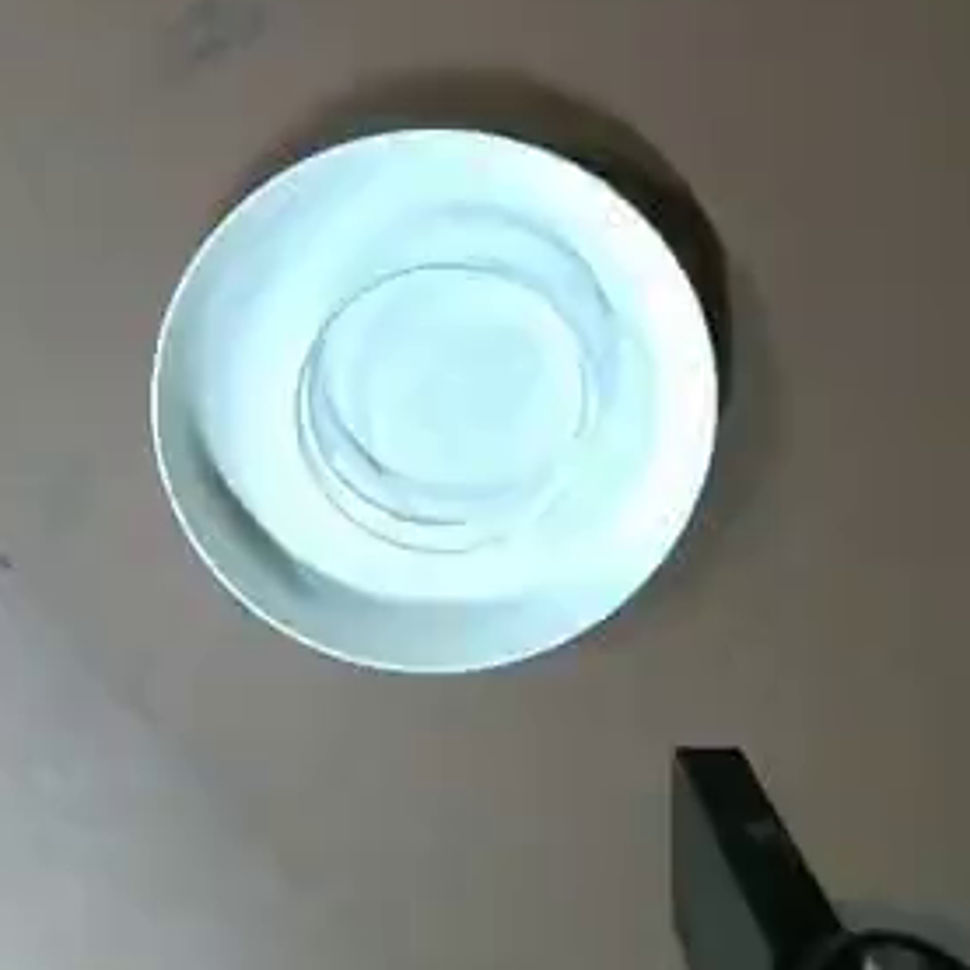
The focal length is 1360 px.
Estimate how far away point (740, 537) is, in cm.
46.8
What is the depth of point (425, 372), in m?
0.46
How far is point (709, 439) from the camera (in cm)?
44.1
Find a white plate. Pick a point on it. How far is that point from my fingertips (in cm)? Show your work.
Where the fingertips would meet: at (284, 764), depth ≈ 15.6 cm
White plate: at (435, 386), depth ≈ 45.6 cm
Ahead = object depth - fingertip depth = 45.6 - 15.6 = 30.0 cm
Right of the fingertips ≈ 3.5 cm
Down from the fingertips ≈ -2.2 cm
Total distance = √(ahead² + right² + down²) = √(30.0² + 3.5² + (-2.2)²) = 30.3 cm
